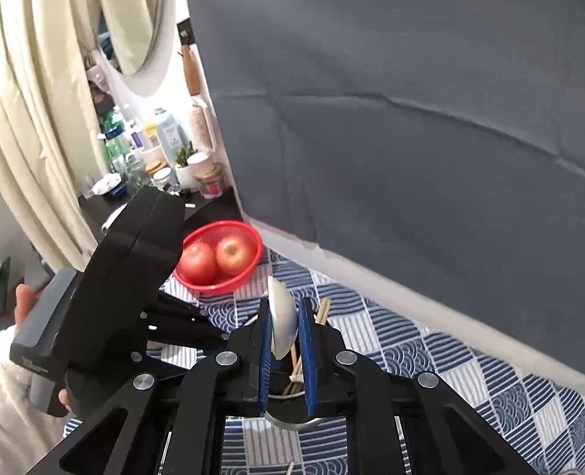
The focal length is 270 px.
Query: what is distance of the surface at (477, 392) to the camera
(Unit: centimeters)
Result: 28.8 centimeters.
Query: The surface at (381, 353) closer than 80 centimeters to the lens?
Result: yes
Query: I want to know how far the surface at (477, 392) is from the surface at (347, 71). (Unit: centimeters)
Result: Looks like 49.0 centimeters.
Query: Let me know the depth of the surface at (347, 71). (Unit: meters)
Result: Close to 0.282 meters.
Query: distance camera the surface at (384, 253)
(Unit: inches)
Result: Close to 17.4 inches.
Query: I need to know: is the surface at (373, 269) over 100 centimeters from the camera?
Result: no
